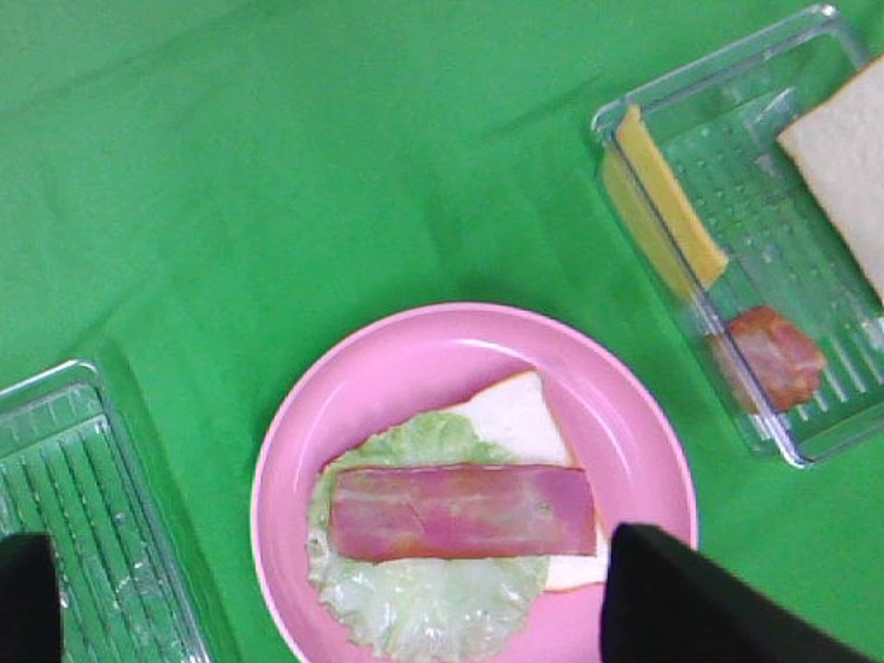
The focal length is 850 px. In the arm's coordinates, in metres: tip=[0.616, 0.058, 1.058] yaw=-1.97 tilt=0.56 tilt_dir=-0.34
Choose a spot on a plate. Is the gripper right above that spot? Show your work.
Plate: pixel (418, 359)
Spot straight below the gripper: (333, 550)
Offset right in the picture: about 0.043 m
Offset up in the picture: about 0.097 m
Picture right, in the arm's axes = (cos(yaw), sin(yaw)) = (cos(-1.97), sin(-1.97)) = (-0.389, -0.921)
Picture up, in the arm's axes = (-sin(yaw), cos(yaw)) = (0.921, -0.389)
Move = offset right * picture right + offset up * picture up = 0.043 * (-0.389, -0.921) + 0.097 * (0.921, -0.389) = (0.073, -0.077) m
New position = tip + move = (0.616, 0.058) + (0.073, -0.077) = (0.689, -0.019) m
Distance to move = sqrt(0.073^2 + (-0.077)^2) = 0.106 m
Lined up (within 0.02 m)? 0.106 >= 0.02, so no
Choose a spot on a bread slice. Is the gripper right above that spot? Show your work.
Bread slice: pixel (836, 144)
Spot straight below the gripper: (333, 550)
Offset right in the picture: about 0.250 m
Offset up in the picture: about 0.205 m
Picture right, in the arm's axes = (cos(yaw), sin(yaw)) = (cos(-1.97), sin(-1.97)) = (-0.389, -0.921)
Picture up, in the arm's axes = (-sin(yaw), cos(yaw)) = (0.921, -0.389)
Move = offset right * picture right + offset up * picture up = 0.250 * (-0.389, -0.921) + 0.205 * (0.921, -0.389) = (0.092, -0.310) m
New position = tip + move = (0.616, 0.058) + (0.092, -0.310) = (0.708, -0.252) m
Distance to move = sqrt(0.092^2 + (-0.310)^2) = 0.323 m
Lined up (within 0.02 m)? 0.323 >= 0.02, so no
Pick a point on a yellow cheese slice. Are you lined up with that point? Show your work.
Yellow cheese slice: pixel (648, 164)
Spot straight below the gripper: (333, 550)
Offset right in the picture: about 0.143 m
Offset up in the picture: about 0.180 m
Picture right, in the arm's axes = (cos(yaw), sin(yaw)) = (cos(-1.97), sin(-1.97)) = (-0.389, -0.921)
Picture up, in the arm's axes = (-sin(yaw), cos(yaw)) = (0.921, -0.389)
Move = offset right * picture right + offset up * picture up = 0.143 * (-0.389, -0.921) + 0.180 * (0.921, -0.389) = (0.110, -0.202) m
New position = tip + move = (0.616, 0.058) + (0.110, -0.202) = (0.726, -0.144) m
Distance to move = sqrt(0.110^2 + (-0.202)^2) = 0.230 m
Lined up (within 0.02 m)? 0.230 >= 0.02, so no
